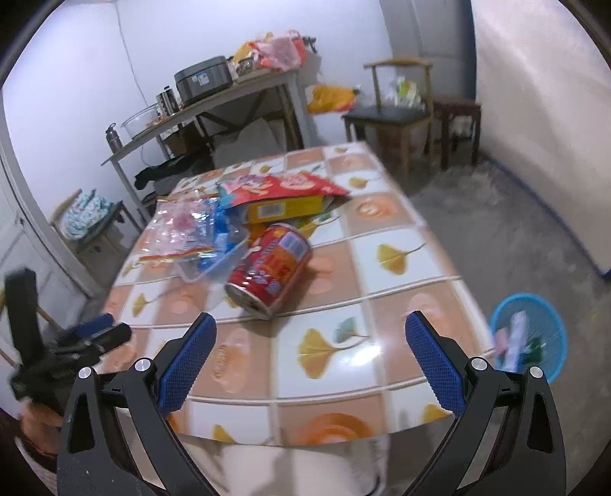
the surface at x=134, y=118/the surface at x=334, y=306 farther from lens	The surface at x=134, y=118
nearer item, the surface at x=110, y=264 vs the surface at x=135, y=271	The surface at x=135, y=271
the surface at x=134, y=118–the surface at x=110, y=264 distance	105.9 cm
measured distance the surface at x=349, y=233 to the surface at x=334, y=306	11.8 cm
